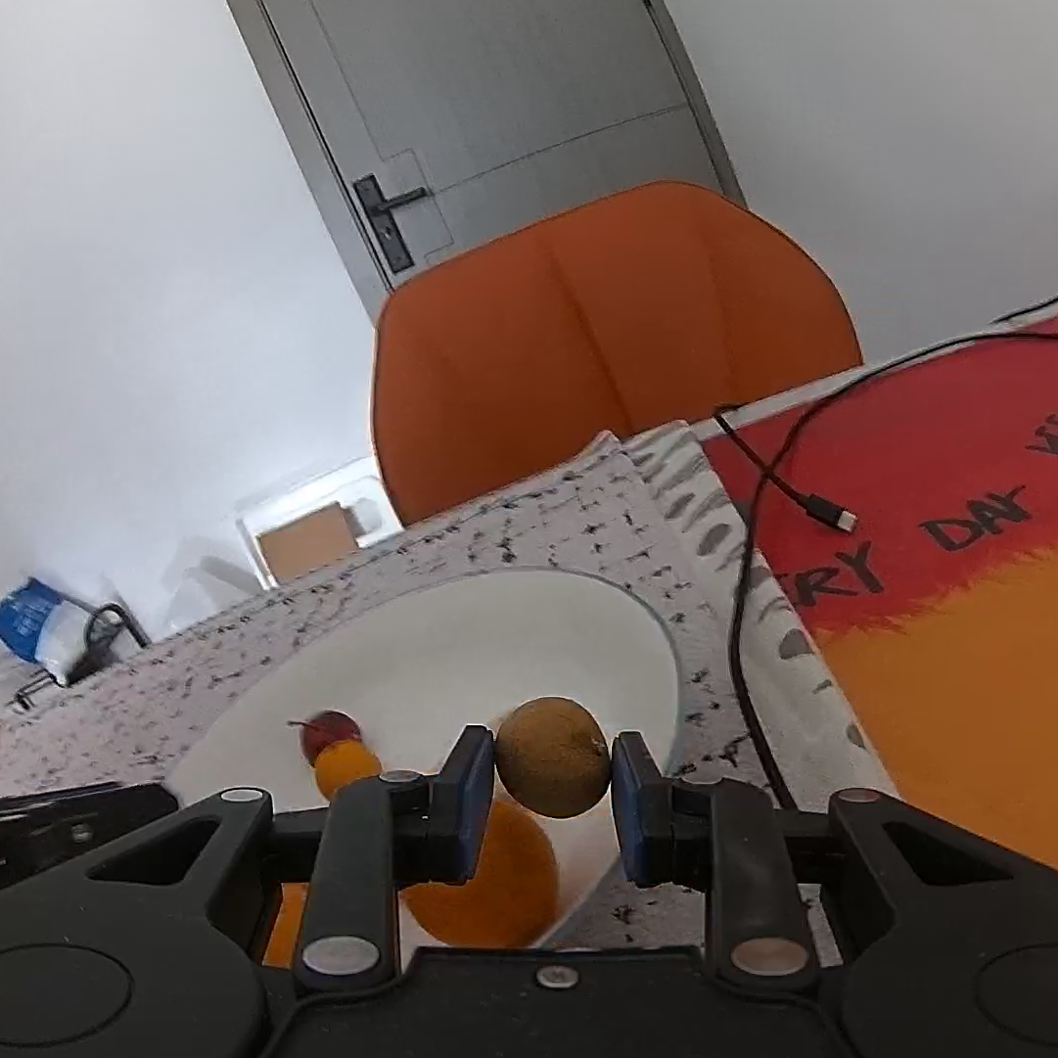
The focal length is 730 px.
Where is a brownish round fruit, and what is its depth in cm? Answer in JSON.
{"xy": [549, 748], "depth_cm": 12.7}
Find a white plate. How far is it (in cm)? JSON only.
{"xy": [440, 660], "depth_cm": 28.7}
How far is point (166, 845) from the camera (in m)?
0.076
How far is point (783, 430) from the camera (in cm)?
40.7
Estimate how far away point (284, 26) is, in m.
1.206
